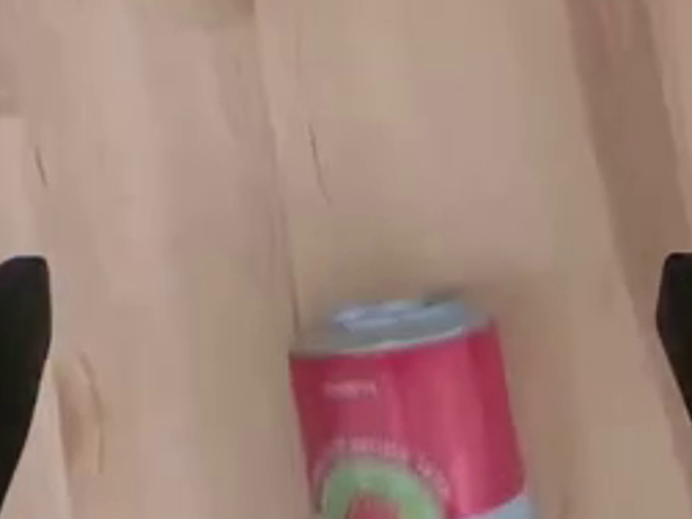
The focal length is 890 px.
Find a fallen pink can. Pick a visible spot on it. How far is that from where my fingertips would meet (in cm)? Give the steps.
Where the fingertips would meet: at (367, 283), depth: about 10.9 cm
Fallen pink can: at (413, 476), depth: about 25.8 cm
Ahead = object depth - fingertip depth = 25.8 - 10.9 = 14.9 cm
Right of the fingertips: about 2.8 cm
Down from the fingertips: about 8.2 cm
Distance = sqrt(ahead^2 + right^2 + down^2) = sqrt(14.9^2 + 2.8^2 + 8.2^2) = 17.2 cm
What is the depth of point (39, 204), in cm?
33.0
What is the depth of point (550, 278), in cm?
31.6
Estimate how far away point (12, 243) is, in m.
0.330
